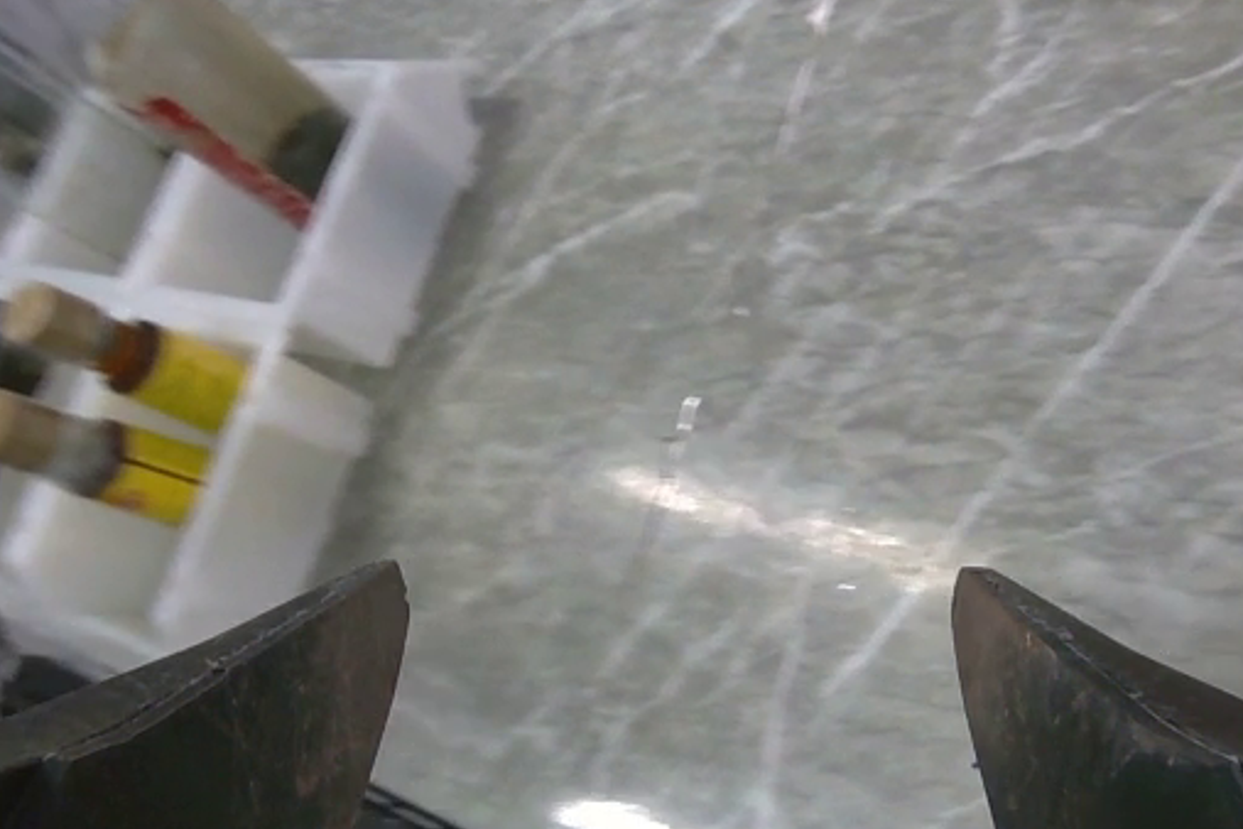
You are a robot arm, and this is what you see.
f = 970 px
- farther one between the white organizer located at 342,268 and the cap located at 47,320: white organizer
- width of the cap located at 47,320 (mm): 25
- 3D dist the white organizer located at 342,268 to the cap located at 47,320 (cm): 12.5
